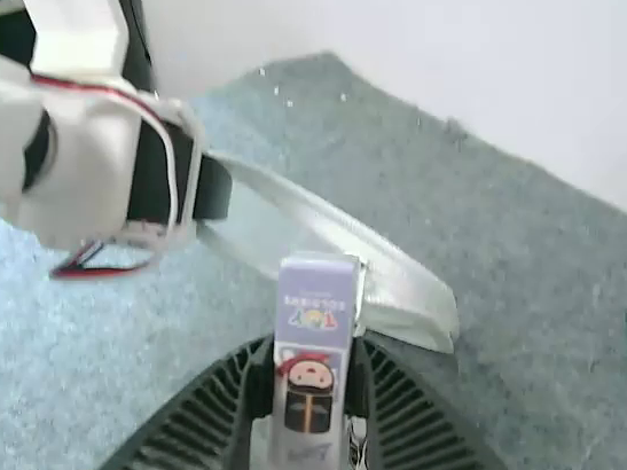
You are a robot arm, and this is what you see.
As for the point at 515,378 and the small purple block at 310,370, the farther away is the point at 515,378.
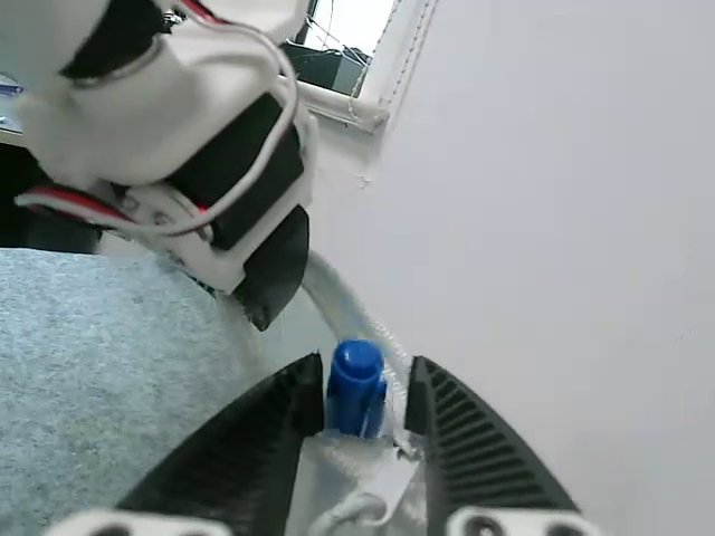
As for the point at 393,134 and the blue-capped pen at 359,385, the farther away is the point at 393,134.
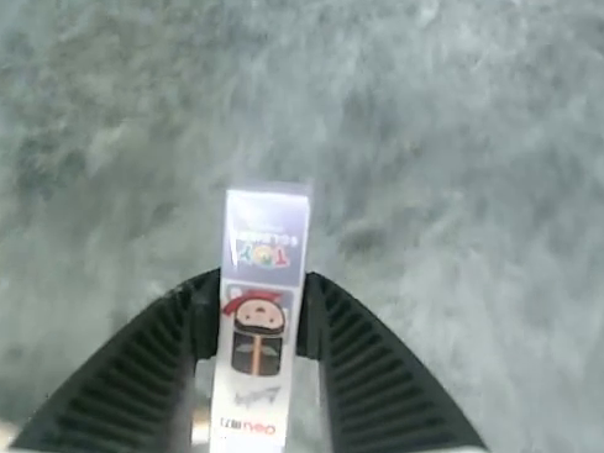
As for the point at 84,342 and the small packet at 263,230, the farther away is the point at 84,342.
